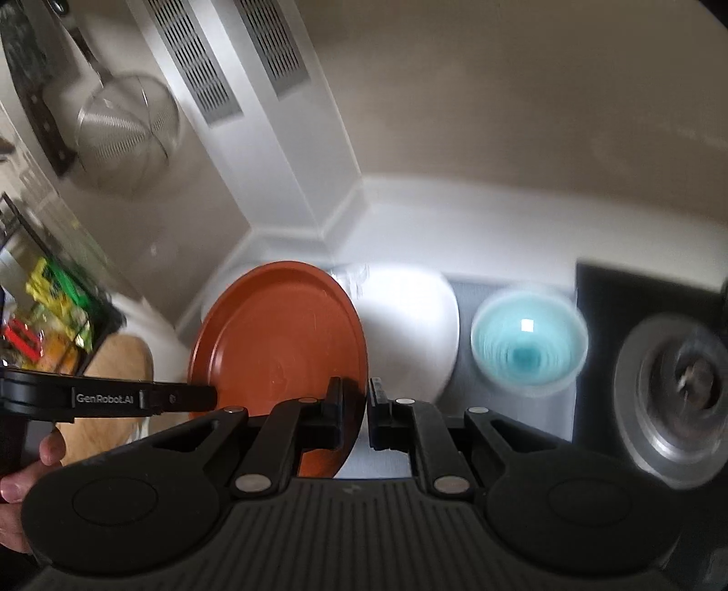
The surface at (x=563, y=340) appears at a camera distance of 317 mm.
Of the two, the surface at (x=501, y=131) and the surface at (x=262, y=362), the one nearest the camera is the surface at (x=262, y=362).
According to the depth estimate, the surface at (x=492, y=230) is 483 mm from the camera.
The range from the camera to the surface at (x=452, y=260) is 470 mm.
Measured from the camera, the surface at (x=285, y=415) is 87 mm away.
